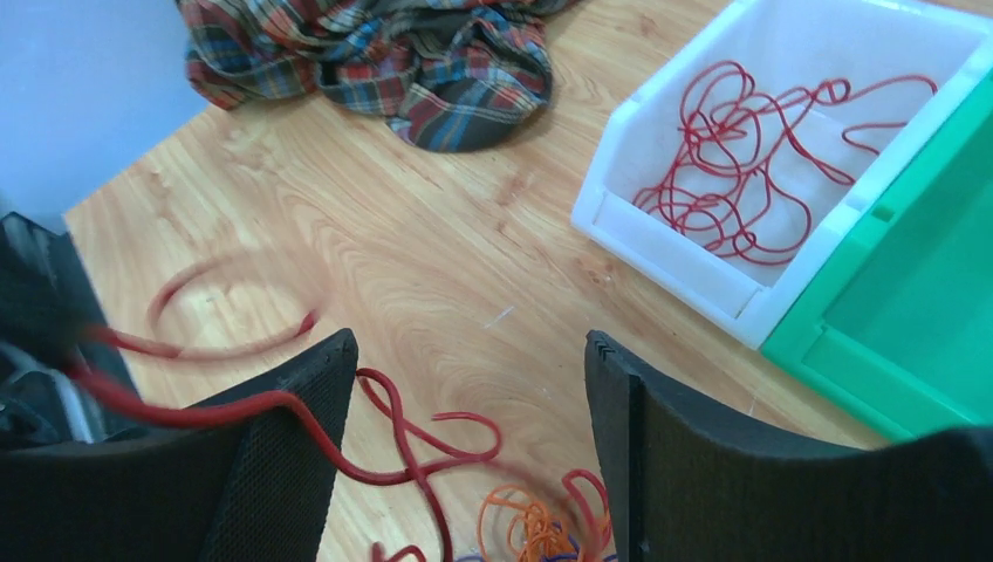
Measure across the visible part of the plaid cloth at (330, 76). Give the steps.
Real size ≈ 30.2 cm
Edges: (187, 76), (550, 76)
Size in the image = 550 − 187 = 363 px
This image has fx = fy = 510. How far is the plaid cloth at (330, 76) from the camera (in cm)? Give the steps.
Distance from the camera = focal length × real size / size in the image = 510 × 30.2 / 363 = 42.4 cm
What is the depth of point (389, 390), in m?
0.301
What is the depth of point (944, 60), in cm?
24.5
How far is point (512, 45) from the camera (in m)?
0.373
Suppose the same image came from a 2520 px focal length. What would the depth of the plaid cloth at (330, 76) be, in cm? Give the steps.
Distance from the camera = focal length × real size / size in the image = 2520 × 30.2 / 363 = 209.7 cm
